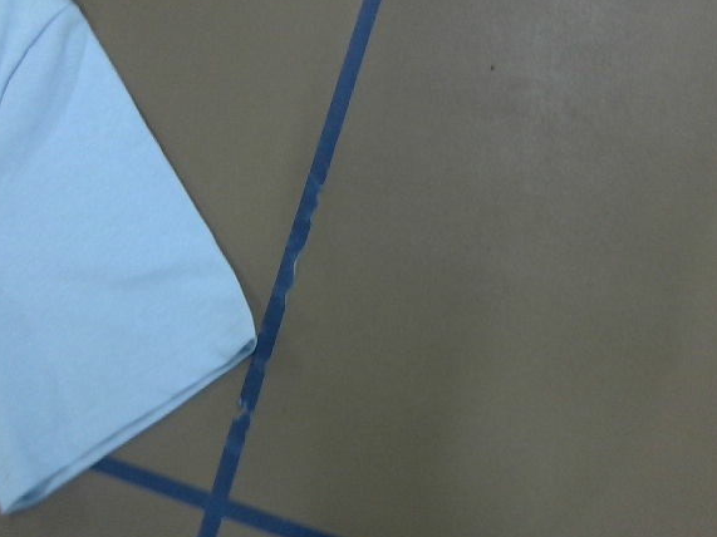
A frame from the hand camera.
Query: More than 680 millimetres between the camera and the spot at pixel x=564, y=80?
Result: no
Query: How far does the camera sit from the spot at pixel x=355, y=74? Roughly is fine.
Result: 312 millimetres
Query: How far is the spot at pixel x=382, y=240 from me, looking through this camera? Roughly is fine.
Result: 300 millimetres
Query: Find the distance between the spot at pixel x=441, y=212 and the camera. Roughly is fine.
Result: 298 millimetres
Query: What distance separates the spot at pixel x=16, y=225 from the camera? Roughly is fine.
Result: 324 millimetres
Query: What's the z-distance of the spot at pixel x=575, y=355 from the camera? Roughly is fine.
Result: 282 millimetres
